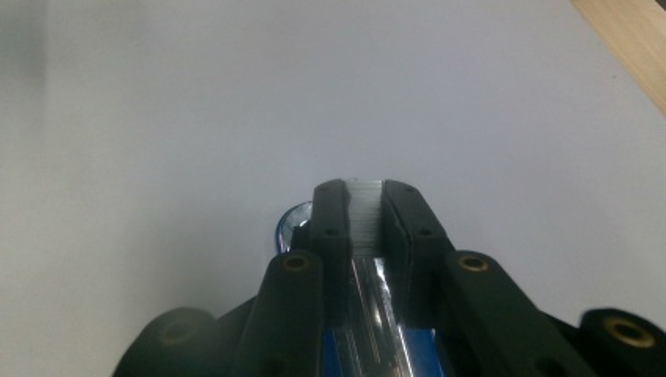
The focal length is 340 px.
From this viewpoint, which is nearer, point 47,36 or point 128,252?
point 128,252

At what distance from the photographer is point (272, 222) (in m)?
0.17

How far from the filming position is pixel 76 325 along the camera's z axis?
14.3 cm

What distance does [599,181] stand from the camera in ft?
0.59

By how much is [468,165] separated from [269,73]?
12.7cm

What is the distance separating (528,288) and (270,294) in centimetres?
14.0

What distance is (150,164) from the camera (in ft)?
0.58

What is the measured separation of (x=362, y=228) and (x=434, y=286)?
31 mm

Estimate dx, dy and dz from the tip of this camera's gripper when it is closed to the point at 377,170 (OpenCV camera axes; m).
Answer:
(0.015, -0.016, 0.067)

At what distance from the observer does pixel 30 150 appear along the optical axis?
0.18 metres

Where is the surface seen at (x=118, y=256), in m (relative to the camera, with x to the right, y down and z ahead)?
(-0.098, 0.032, 0.156)

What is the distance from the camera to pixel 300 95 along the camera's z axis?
0.20m

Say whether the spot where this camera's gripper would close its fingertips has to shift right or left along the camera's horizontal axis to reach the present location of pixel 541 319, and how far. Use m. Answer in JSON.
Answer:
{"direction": "right", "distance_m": 0.024}

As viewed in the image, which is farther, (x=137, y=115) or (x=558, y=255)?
(x=137, y=115)

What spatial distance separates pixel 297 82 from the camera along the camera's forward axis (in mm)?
203

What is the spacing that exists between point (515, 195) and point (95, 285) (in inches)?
8.08

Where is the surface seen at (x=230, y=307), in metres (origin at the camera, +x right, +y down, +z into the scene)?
(-0.044, 0.052, 0.148)

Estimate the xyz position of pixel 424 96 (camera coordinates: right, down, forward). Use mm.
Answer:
(55, -54, 201)

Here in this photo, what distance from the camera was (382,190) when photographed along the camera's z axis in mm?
104

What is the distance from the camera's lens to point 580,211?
172 millimetres

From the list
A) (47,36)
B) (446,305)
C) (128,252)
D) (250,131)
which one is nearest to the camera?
(446,305)

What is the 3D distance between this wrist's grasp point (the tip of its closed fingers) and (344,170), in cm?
6.8

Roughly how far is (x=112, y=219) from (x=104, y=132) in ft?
0.17

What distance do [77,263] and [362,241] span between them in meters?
0.14

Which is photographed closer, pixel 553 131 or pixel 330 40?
pixel 553 131

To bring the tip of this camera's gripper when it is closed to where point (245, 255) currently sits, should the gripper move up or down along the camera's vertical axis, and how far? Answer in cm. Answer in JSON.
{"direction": "down", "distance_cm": 2.5}

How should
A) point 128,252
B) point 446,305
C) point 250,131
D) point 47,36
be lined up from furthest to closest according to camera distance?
point 47,36 → point 250,131 → point 128,252 → point 446,305
